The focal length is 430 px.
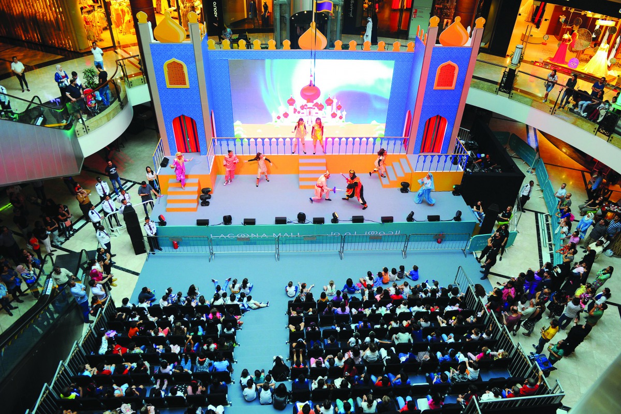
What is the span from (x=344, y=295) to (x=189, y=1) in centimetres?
1878

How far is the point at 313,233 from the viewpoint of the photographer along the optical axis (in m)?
14.1

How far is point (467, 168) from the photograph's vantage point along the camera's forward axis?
17.3 metres

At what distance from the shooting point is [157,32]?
1461 centimetres

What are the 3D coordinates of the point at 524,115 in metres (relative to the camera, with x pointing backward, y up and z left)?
(-17.16, 3.63, -8.53)

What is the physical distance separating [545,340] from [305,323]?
18.9 ft

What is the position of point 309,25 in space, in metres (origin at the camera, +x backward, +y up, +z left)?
(-18.31, 7.70, 0.03)

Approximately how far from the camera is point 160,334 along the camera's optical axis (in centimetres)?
990

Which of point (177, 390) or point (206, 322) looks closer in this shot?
point (177, 390)

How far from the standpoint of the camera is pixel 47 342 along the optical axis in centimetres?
940

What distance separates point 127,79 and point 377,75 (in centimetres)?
1004

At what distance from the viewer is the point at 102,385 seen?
8.91 meters

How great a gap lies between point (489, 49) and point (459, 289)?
48.9 ft

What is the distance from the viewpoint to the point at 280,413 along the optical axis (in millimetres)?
9102

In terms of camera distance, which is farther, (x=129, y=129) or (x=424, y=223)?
(x=129, y=129)

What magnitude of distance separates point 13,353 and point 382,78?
14476 mm

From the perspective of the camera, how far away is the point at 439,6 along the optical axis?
878 inches

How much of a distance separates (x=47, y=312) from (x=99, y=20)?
56.8 feet

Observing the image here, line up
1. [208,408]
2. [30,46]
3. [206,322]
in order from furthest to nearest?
[30,46] > [206,322] > [208,408]

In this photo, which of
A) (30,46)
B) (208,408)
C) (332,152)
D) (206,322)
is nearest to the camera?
(208,408)

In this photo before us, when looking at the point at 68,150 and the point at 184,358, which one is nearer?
the point at 184,358

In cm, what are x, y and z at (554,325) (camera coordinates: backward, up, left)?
(-999, -275, -566)

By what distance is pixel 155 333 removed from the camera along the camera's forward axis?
394 inches
